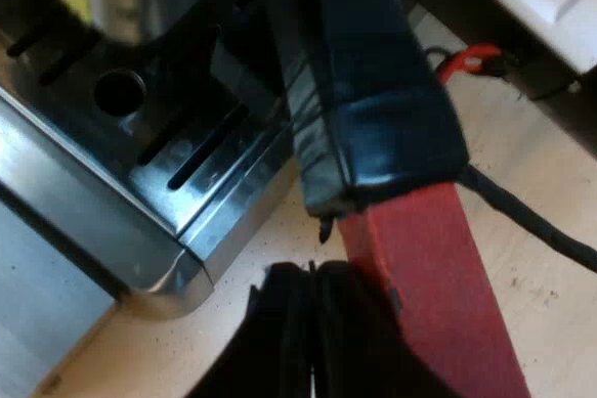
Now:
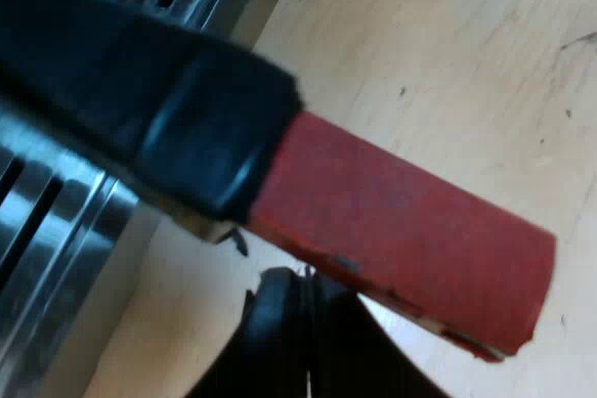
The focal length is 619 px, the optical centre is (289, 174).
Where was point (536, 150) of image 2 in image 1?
out of view
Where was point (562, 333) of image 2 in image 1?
out of view
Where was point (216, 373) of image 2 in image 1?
on the gripper
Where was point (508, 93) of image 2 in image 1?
out of view
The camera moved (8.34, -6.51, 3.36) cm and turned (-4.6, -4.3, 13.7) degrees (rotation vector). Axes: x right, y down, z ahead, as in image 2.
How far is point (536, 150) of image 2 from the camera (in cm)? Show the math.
Match in image 1: out of view, so can't triangulate
Depth by eye ≈ 31.2 cm
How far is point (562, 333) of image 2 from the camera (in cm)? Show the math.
Match in image 1: out of view, so can't triangulate
Depth by eye ≈ 29.0 cm
